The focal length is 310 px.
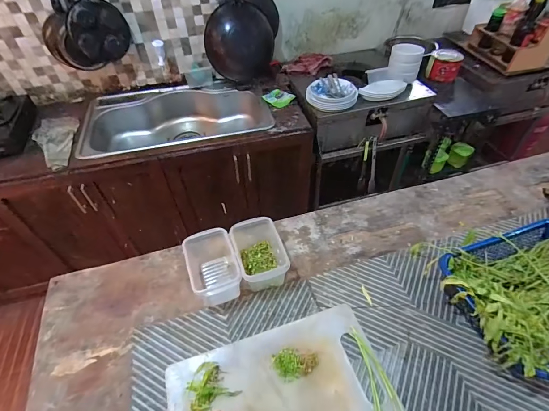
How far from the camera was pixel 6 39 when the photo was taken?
1379 millimetres

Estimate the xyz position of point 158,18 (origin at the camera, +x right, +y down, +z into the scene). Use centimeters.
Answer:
(-54.1, -86.9, 144.1)

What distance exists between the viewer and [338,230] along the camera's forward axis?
83.7cm

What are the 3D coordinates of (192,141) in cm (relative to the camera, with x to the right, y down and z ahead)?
(-35.0, -27.4, 132.3)

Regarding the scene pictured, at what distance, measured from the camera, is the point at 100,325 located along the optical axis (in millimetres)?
688

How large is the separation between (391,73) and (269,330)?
1.248 metres

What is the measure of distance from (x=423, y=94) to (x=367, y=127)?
11.97 inches

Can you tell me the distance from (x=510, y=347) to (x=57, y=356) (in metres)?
0.865

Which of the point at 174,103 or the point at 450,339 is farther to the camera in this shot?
the point at 174,103

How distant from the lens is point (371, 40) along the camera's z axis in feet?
5.757

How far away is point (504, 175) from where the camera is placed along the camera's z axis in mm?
961

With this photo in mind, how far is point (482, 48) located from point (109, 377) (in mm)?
2029

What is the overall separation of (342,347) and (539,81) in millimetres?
1682

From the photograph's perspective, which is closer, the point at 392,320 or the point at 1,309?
the point at 392,320

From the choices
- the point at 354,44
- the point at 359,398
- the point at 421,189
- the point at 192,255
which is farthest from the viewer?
the point at 354,44

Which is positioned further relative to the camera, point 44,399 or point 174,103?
point 174,103

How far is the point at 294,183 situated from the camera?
154.1cm

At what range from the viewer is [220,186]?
1464 millimetres

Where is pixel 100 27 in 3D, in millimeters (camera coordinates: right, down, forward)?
(-747, -765, 1329)

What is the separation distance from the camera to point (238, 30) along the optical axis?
1.428m

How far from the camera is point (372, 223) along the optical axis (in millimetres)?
842

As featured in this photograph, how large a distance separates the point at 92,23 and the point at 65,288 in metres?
1.160

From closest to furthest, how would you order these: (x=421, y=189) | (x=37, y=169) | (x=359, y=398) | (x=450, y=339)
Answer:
(x=359, y=398) → (x=450, y=339) → (x=421, y=189) → (x=37, y=169)
